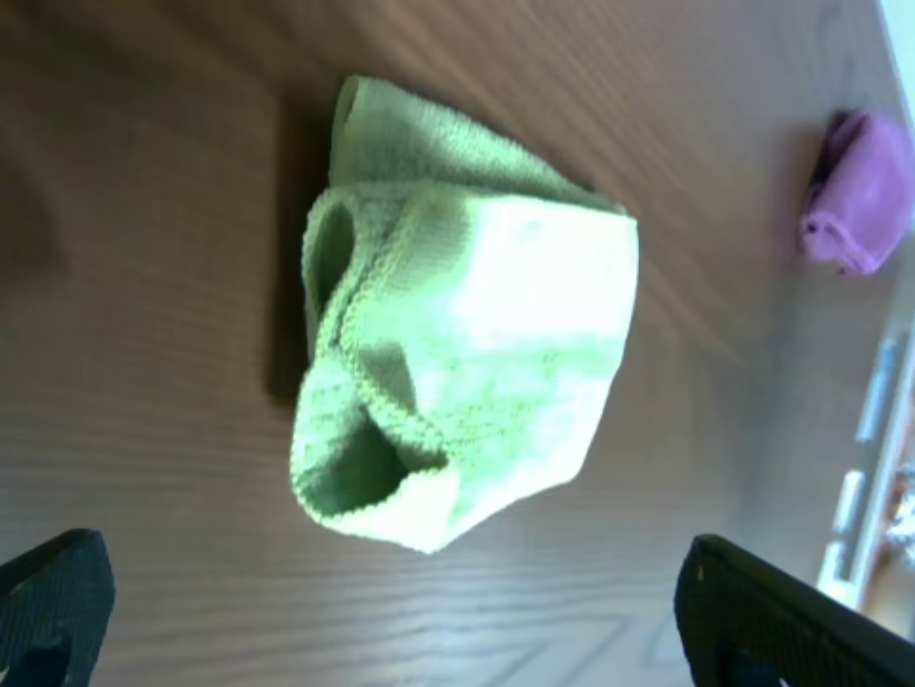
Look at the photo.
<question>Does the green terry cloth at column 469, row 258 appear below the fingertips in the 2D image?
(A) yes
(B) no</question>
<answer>(B)</answer>
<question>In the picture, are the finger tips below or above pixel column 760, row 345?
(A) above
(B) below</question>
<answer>(B)</answer>
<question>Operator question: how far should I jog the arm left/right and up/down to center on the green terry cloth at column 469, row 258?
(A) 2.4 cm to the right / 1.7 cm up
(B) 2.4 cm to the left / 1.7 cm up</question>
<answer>(A)</answer>
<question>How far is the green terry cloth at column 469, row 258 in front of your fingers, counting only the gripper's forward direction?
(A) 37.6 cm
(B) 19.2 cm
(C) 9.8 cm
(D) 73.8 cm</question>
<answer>(C)</answer>
